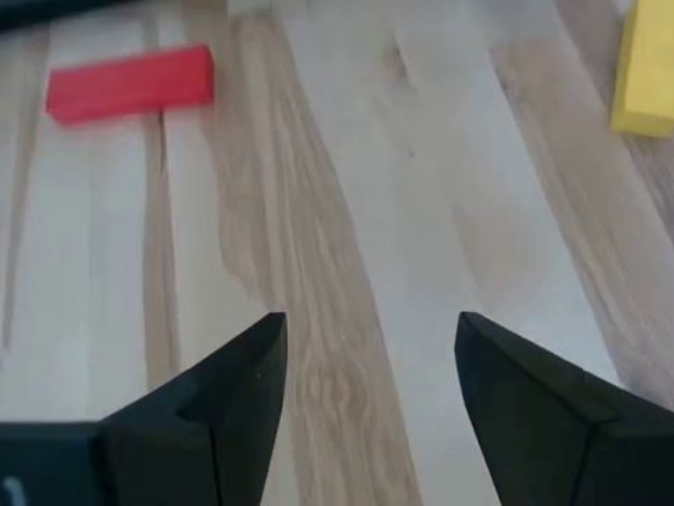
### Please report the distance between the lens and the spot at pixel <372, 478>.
Around 17.8 centimetres.

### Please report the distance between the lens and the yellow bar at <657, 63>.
Around 20.9 centimetres.

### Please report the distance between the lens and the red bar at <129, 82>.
Around 24.7 centimetres.

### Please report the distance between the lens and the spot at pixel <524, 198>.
Around 21.0 centimetres.

